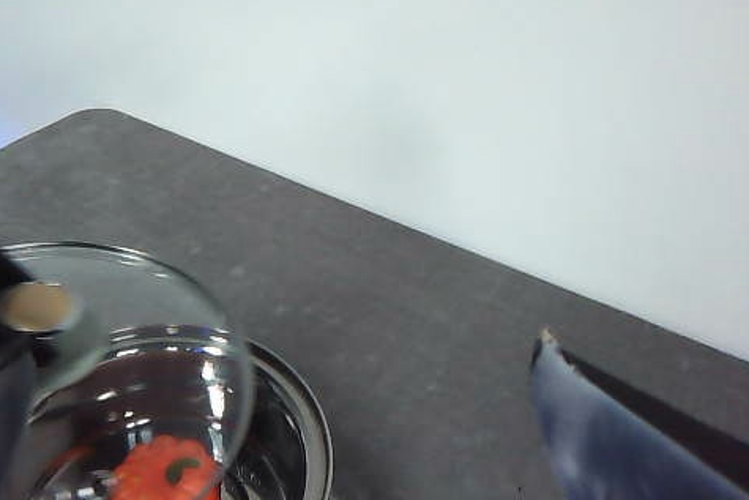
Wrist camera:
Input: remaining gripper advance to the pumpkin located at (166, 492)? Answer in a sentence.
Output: Projected onto the approach axis, the distance from the fingertips to the pumpkin located at (166, 492) comes to 27.1 centimetres.
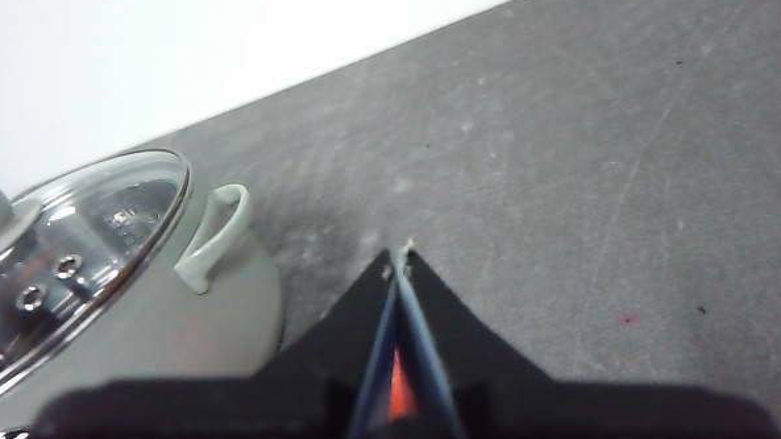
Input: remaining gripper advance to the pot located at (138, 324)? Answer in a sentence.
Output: Projected onto the approach axis, the distance from the fingertips to the pot located at (138, 324) comes to 14.4 centimetres.
